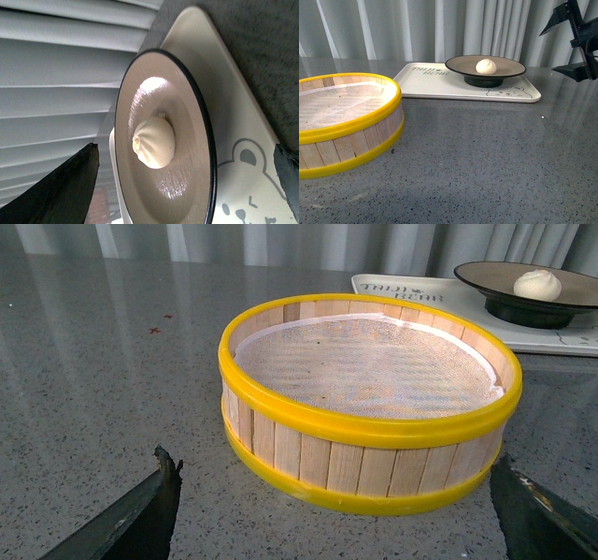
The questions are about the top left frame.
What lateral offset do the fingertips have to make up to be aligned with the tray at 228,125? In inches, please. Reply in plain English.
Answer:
Compared with the fingertips, the tray at 228,125 sits off to the side by 2.0 inches to the right.
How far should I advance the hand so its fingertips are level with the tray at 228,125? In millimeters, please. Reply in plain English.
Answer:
Measured along the approach axis, the fingertips are short of the tray at 228,125 by 82 millimeters.
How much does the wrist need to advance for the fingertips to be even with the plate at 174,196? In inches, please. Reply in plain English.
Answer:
Measured along the approach axis, the fingertips are short of the plate at 174,196 by 2.9 inches.
